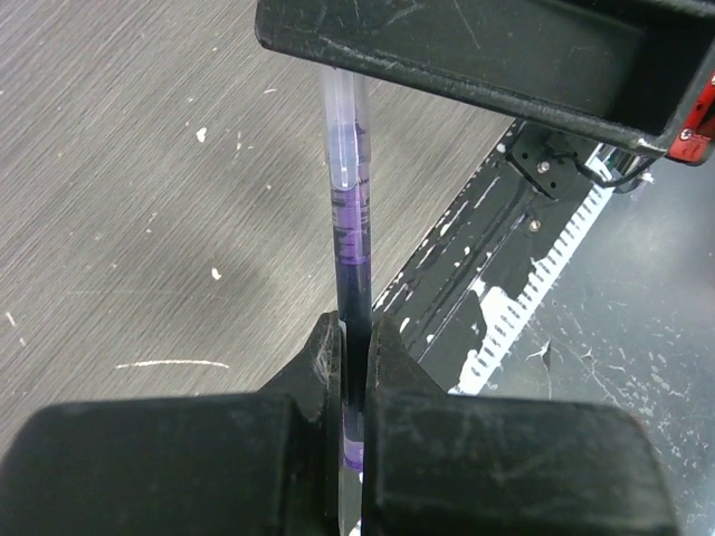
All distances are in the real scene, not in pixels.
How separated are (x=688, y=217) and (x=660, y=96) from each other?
490 millimetres

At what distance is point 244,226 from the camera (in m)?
0.341

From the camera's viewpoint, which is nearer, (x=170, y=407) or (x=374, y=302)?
(x=170, y=407)

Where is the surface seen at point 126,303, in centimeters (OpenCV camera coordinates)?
(-16.8, 2.4, 31.7)

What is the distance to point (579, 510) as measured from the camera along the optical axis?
34 millimetres

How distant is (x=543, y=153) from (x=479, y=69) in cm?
36.3

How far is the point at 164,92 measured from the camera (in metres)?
0.325

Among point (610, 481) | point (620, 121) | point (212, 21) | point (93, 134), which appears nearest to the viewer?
point (610, 481)

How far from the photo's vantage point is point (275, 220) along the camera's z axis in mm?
347

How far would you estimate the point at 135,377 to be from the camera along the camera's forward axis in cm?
31.8

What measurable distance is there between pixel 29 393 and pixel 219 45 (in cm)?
28.8

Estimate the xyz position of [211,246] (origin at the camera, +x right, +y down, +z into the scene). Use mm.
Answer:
(-111, -18, 334)

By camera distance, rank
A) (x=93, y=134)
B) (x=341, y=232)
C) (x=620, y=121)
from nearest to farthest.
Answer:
(x=620, y=121) → (x=341, y=232) → (x=93, y=134)

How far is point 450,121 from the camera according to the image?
391mm

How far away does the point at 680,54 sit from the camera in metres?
0.079

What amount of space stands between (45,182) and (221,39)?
167mm

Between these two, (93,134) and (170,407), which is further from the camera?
(93,134)

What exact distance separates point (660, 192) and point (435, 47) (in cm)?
48.2

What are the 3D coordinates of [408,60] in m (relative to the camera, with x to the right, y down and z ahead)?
(0.010, -0.041, 0.086)

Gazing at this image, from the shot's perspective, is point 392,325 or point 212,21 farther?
point 212,21

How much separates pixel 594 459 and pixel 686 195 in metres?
0.555

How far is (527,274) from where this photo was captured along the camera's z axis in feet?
1.344

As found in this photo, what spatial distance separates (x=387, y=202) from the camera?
374 millimetres
